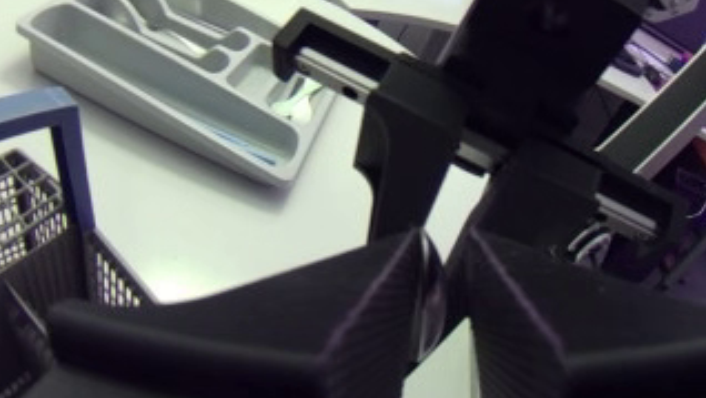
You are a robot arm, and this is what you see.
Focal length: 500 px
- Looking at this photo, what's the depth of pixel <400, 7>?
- Approximately 105.1 cm.
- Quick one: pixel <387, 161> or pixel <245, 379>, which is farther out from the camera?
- Pixel <387, 161>.
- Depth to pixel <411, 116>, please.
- About 14.5 cm.
